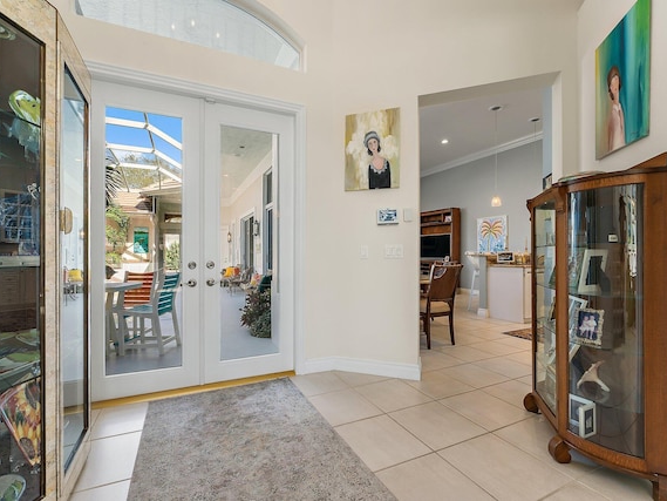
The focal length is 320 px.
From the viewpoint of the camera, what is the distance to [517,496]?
1.53 meters

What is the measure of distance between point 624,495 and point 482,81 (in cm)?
285

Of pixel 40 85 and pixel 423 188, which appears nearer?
pixel 40 85

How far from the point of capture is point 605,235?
5.71 feet

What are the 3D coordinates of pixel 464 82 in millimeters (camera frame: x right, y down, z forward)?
(1122, -1442, 2794)

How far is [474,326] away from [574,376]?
347 cm

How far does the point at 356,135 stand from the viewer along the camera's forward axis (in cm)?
305

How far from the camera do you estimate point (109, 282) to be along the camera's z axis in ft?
7.83

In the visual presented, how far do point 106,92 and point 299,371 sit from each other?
2.76 m

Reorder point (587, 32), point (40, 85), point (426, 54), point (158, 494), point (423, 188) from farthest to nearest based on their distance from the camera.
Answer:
1. point (423, 188)
2. point (426, 54)
3. point (587, 32)
4. point (158, 494)
5. point (40, 85)

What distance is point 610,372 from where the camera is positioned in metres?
1.74

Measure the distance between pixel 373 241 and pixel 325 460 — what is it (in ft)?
6.00

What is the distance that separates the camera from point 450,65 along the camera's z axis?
9.28 ft

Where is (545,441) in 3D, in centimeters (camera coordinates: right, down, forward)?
(129, 116, 200)

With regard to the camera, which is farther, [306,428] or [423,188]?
[423,188]

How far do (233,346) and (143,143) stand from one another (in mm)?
1842

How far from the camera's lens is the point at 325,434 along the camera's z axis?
2.00 meters

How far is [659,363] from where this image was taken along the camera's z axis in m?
1.52

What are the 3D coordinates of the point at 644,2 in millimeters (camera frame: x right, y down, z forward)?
(1648, -1316, 1767)

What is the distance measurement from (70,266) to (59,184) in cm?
57

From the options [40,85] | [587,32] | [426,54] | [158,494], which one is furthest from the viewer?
[426,54]

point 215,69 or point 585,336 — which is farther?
point 215,69

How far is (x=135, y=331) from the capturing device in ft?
8.21
